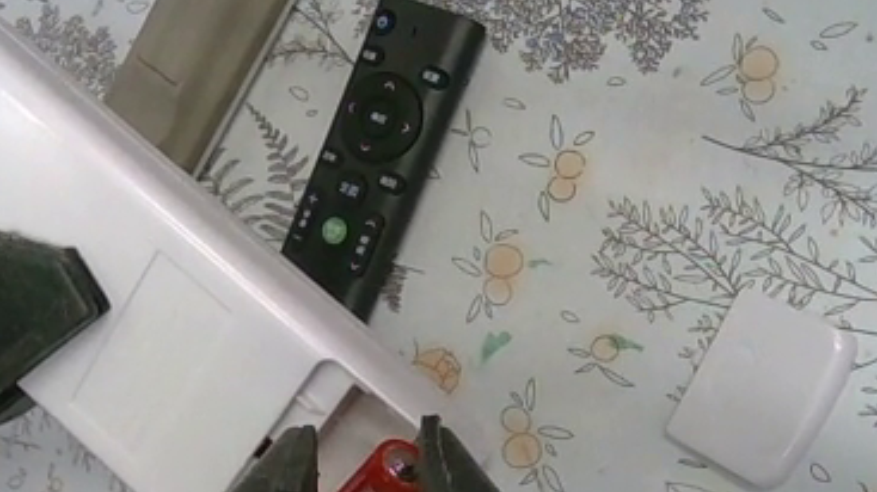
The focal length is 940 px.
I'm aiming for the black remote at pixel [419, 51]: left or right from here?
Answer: right
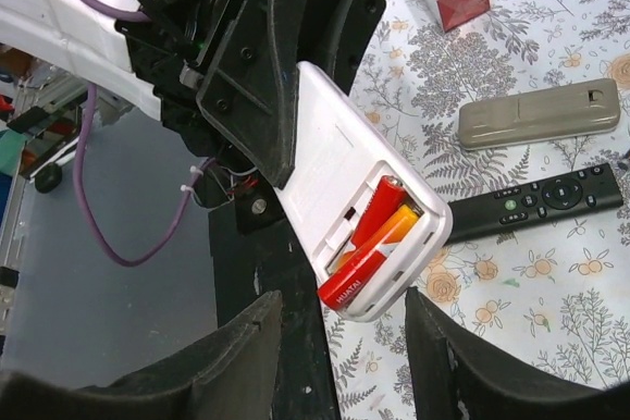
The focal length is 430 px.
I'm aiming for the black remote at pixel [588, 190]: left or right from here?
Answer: right
